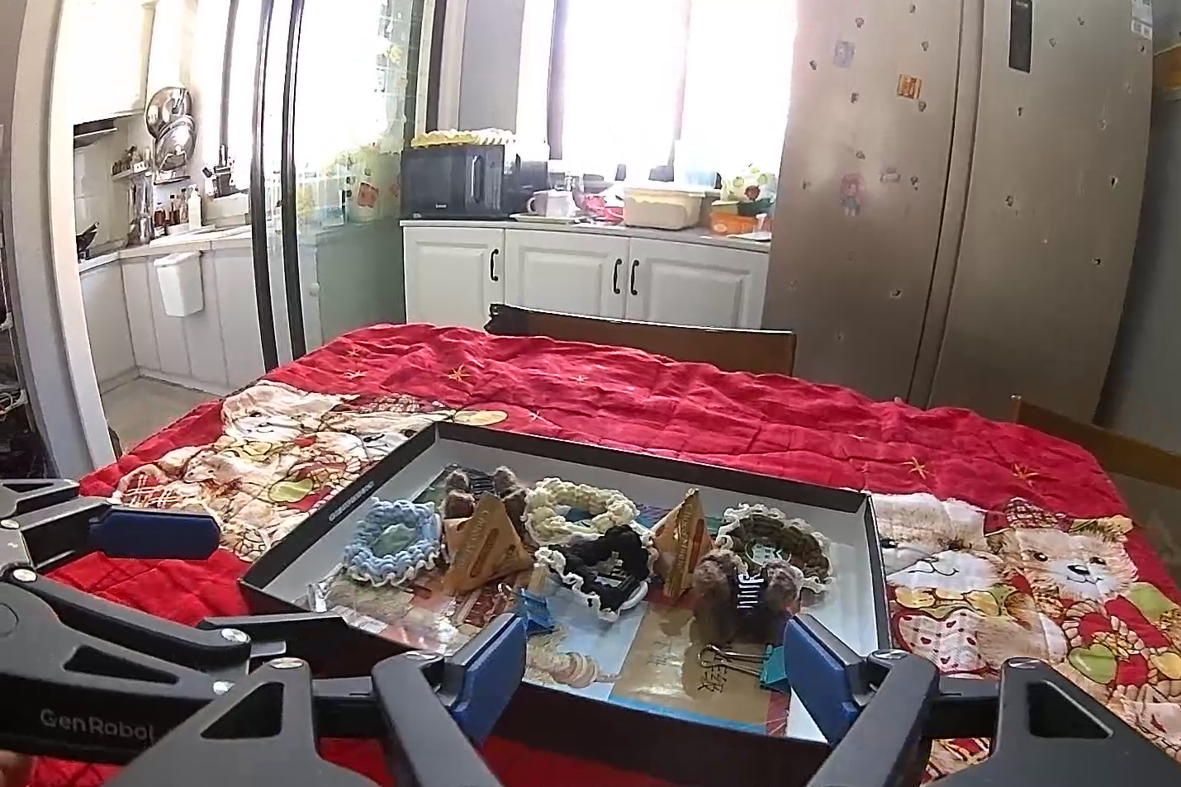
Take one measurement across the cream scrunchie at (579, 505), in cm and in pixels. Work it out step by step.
Real size ≈ 6.7 cm
Opposite edges: (526, 512), (637, 512)
Size in pixels = 637 - 526 = 111 px
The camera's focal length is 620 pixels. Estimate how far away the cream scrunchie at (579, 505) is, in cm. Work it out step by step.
Distance = focal length * real size / size in pixels = 620 * 6.7 / 111 = 37.4 cm
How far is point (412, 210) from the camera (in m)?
1.99
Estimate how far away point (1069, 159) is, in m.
1.04
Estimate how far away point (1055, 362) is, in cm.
124.4
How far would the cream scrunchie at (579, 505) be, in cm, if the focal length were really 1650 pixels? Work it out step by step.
Distance = focal length * real size / size in pixels = 1650 * 6.7 / 111 = 99.6 cm
